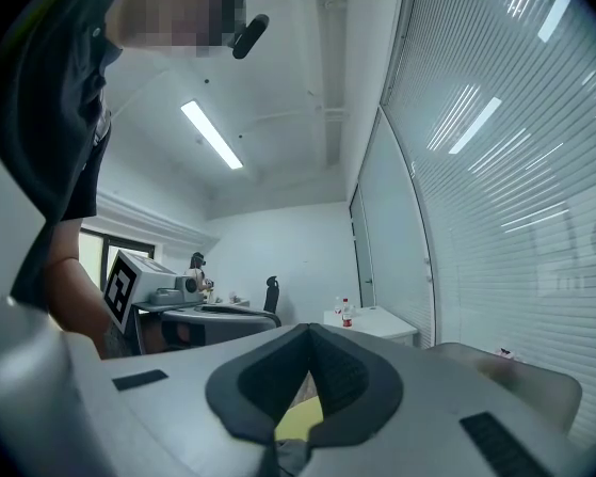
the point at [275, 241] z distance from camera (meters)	3.06
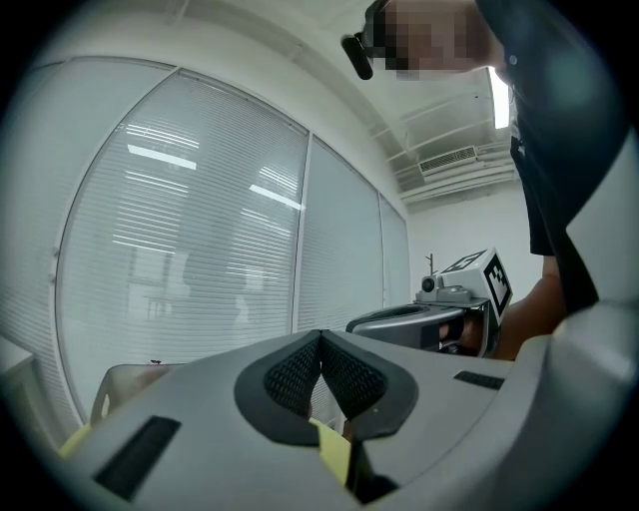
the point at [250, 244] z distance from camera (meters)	0.66
